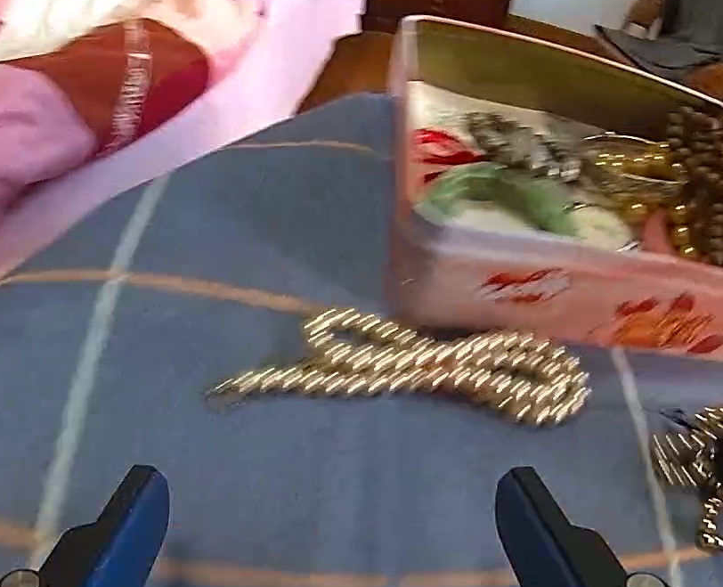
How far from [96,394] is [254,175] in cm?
11.5

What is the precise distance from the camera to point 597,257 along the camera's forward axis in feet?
0.53

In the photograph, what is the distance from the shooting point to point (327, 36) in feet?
4.26

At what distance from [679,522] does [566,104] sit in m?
0.23

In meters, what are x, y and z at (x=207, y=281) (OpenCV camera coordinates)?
(-0.052, -0.004, 0.181)

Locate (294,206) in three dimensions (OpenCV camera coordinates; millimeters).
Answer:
(-26, -35, 214)

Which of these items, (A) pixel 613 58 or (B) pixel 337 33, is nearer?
(A) pixel 613 58

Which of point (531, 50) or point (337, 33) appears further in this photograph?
point (337, 33)

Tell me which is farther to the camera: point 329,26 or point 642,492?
point 329,26

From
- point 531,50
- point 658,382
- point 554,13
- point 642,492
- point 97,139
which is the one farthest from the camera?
point 554,13

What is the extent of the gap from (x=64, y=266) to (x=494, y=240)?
0.473 ft

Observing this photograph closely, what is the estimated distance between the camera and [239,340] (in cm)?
16.9

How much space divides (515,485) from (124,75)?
490 mm

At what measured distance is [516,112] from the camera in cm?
28.3

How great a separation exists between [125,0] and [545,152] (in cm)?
60.4

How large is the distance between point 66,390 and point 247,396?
56mm

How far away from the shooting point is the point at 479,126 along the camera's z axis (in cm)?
23.6

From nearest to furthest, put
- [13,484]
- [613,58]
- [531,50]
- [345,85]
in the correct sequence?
[13,484]
[531,50]
[613,58]
[345,85]

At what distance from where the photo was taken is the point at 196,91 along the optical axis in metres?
0.56

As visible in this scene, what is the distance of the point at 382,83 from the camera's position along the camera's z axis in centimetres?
167.2

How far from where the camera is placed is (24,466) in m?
0.13

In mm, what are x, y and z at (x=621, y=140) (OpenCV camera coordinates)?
(144, -86, 271)

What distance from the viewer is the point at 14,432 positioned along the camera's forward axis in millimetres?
132
